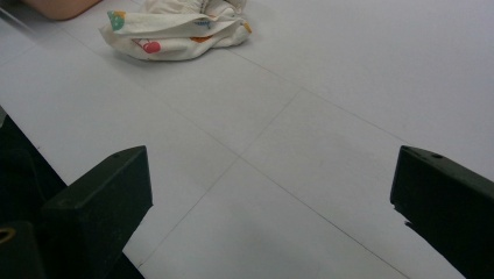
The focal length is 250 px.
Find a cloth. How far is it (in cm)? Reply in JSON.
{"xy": [175, 28], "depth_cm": 25.5}
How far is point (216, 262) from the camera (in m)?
0.170
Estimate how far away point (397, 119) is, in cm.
21.6
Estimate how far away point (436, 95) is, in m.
0.226
